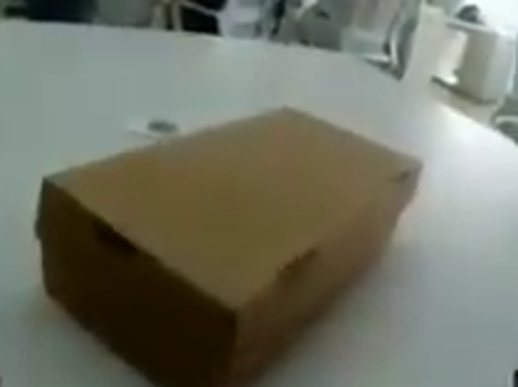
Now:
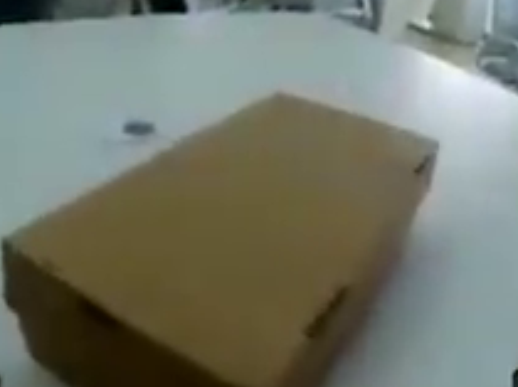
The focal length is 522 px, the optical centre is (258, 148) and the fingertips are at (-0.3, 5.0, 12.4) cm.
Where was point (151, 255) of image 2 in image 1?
[163, 203]
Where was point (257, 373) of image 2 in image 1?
[237, 293]
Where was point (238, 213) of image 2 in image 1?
[238, 185]
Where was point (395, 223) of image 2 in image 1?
[373, 219]
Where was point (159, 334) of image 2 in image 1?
[159, 254]
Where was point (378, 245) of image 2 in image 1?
[354, 226]
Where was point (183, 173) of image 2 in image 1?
[198, 152]
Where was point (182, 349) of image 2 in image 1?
[180, 270]
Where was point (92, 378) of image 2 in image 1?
[96, 308]
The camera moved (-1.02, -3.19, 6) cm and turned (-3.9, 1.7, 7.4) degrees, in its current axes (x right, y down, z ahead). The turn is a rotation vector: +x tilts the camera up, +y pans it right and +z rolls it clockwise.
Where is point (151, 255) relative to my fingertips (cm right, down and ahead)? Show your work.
Same point in image 1: (163, 203)
Lens distortion: small
Corrected for the turn = (163, 203) rotated by (3.9, -1.7, -7.4) degrees = (153, 180)
Parallax in y = 180 - 255 = -75 px
Pixels from centre = 180 - 148 = 32 px
Depth = (focal length × move down - pixels from centre × move ahead) / parallax = (522 × (-3.19) - 32 × 6) / (-75) = (-1665.18 - 192) / (-75) = -1857.18 / (-75) = 24.8 cm
Right of the camera ≈ -5.2 cm
Down from the camera ≈ 5.2 cm
From the fingertips = (right, down, depth) - fingertips = (-5.2, 5.2, 24.8) - (-0.3, 5.0, 12.4) = (-4.9, 0.2, 12.4) cm
Between the fingers? no
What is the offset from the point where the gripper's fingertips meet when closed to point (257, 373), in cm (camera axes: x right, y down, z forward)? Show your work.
Same point in image 1: (237, 293)
Lens distortion: too large to triangulate
Depth by eye ≈ 18.8 cm
Right of the camera ≈ 0.0 cm
Down from the camera ≈ 8.7 cm
From the fingertips = (right, down, depth) - fingertips = (0.0, 8.7, 18.8) - (-0.3, 5.0, 12.4) = (0.3, 3.7, 6.4) cm
Between the fingers? no
